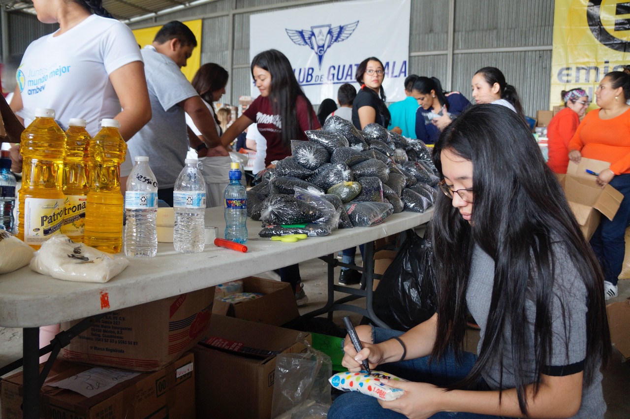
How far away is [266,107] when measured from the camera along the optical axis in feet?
9.45

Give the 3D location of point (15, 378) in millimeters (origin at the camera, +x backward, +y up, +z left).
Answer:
(-1322, -465, 823)

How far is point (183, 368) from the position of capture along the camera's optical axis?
1.45 metres

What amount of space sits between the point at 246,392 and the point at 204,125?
140 cm

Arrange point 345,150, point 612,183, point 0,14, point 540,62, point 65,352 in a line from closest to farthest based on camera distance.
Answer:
point 65,352, point 345,150, point 612,183, point 540,62, point 0,14

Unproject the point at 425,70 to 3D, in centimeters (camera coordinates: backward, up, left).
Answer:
(-969, 280, -223)

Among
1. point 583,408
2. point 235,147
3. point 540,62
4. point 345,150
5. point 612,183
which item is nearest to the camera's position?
point 583,408

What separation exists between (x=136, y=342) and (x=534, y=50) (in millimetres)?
9272

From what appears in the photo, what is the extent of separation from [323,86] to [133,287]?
32.1 ft

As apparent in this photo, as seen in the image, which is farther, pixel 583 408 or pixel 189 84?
pixel 189 84

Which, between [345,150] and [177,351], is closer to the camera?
[177,351]

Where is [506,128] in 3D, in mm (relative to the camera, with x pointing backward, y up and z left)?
(-996, 167, -396)

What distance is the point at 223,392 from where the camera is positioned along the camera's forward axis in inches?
61.8

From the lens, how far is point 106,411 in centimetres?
121

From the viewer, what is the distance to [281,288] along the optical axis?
2393 millimetres

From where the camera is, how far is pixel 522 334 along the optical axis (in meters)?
0.96

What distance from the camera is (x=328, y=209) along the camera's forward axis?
65.4 inches

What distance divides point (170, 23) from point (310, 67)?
8.02m

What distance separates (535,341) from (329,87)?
9721mm

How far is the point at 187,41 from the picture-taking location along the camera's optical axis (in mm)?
2621

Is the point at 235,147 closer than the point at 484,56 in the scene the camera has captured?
Yes

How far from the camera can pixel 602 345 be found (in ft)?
3.33

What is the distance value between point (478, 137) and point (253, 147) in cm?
404
